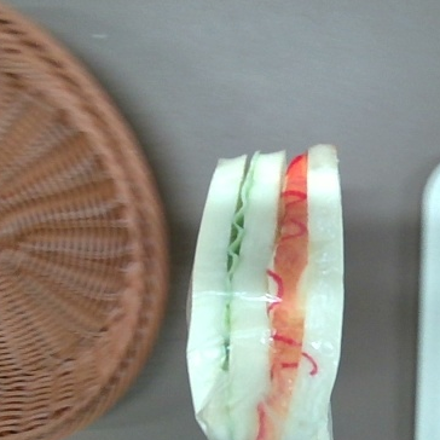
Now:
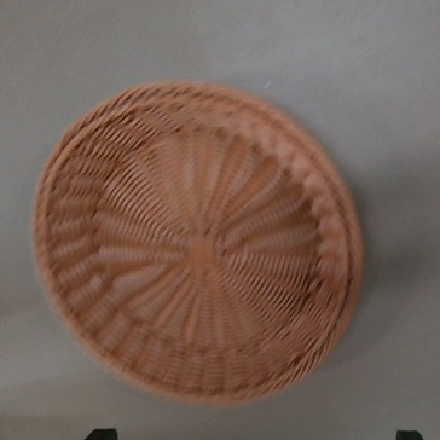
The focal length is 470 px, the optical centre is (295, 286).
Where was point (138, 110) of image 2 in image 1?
out of view
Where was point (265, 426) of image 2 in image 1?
out of view
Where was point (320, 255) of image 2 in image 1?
[129, 281]
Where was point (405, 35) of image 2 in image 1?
[289, 24]
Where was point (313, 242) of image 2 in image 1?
[121, 261]
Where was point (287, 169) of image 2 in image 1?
[100, 157]
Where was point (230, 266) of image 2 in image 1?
[1, 265]
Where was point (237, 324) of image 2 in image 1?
[0, 345]
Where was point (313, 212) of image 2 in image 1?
[127, 222]
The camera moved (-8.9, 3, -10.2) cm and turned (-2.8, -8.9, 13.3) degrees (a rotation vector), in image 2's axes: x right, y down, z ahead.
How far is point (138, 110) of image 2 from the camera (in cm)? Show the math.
Match in image 1: out of view, so can't triangulate
Estimated depth ≈ 37.2 cm
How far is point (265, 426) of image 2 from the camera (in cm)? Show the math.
Match in image 1: out of view, so can't triangulate
Estimated depth ≈ 53.2 cm
